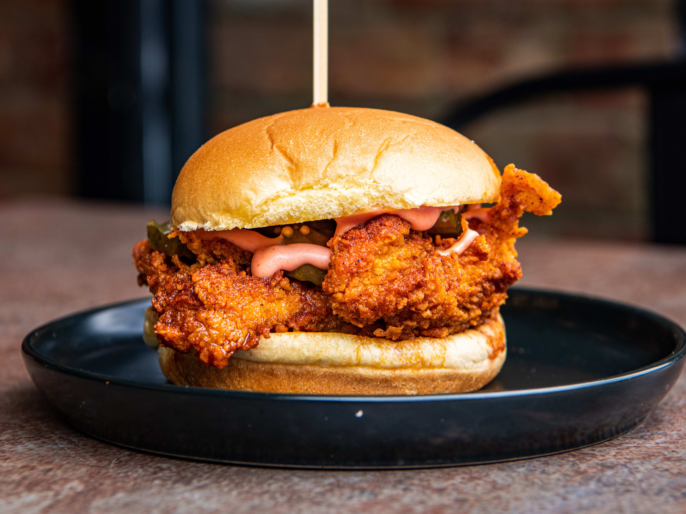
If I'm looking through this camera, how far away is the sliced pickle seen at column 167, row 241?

Approx. 37 centimeters.

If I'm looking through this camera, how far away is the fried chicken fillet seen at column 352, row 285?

Approx. 34 centimeters.

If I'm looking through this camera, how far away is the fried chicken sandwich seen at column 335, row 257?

Approx. 35 centimeters.

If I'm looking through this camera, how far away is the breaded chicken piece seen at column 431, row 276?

Approx. 35 centimeters.

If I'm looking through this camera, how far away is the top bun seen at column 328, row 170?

Approx. 34 centimeters.

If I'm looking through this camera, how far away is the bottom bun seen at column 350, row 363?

Approx. 35 centimeters.

